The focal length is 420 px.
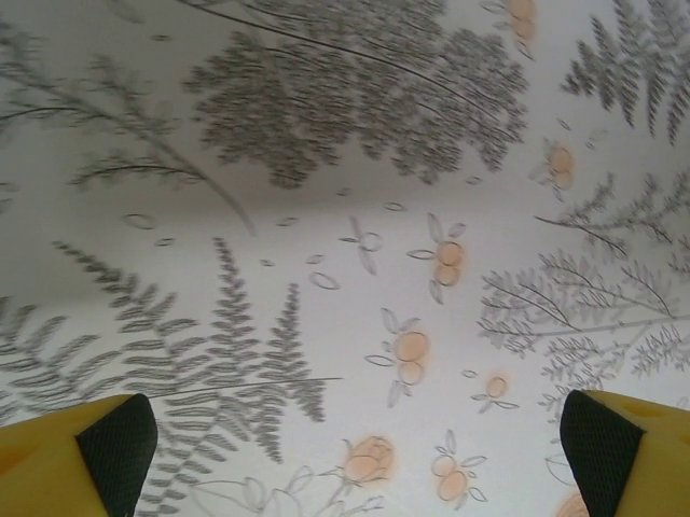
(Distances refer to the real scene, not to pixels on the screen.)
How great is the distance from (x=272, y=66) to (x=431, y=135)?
0.059m

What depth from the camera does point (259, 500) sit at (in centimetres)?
14.2

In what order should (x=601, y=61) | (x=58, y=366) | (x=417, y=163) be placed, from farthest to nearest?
(x=601, y=61) → (x=417, y=163) → (x=58, y=366)

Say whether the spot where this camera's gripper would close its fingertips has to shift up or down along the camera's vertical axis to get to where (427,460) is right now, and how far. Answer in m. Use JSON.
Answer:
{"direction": "down", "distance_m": 0.043}

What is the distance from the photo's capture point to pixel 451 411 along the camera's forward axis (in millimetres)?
162

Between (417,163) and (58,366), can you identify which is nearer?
(58,366)

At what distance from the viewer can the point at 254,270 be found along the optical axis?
5.32 inches

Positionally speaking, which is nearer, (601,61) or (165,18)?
(165,18)

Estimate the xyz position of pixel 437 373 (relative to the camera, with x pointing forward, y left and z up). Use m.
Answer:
(0.158, -0.033, -0.043)

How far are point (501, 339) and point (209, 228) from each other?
0.117 meters

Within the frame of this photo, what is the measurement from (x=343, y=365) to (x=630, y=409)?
0.290 ft

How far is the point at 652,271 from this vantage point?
188mm

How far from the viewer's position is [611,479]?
7.7 cm

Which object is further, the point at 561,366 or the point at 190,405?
the point at 561,366

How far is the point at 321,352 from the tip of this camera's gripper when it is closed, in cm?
5.2

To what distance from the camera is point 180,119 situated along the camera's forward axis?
125mm

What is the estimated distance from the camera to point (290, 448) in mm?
144

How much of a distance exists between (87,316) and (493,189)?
0.470 ft

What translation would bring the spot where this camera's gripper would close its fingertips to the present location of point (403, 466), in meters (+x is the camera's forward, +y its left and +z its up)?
(0.064, -0.019, -0.044)

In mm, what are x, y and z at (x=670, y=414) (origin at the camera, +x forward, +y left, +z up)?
(76, -59, -28)

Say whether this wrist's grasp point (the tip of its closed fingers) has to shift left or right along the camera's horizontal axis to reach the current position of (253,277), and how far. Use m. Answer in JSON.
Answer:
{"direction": "left", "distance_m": 0.032}

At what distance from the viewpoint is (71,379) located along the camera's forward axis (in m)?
0.122

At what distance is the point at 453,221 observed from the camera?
0.155 m

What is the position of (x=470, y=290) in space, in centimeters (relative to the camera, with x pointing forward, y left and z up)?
(16.0, -4.6, -1.2)

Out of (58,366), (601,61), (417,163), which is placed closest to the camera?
(58,366)

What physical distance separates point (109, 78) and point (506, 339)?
163mm
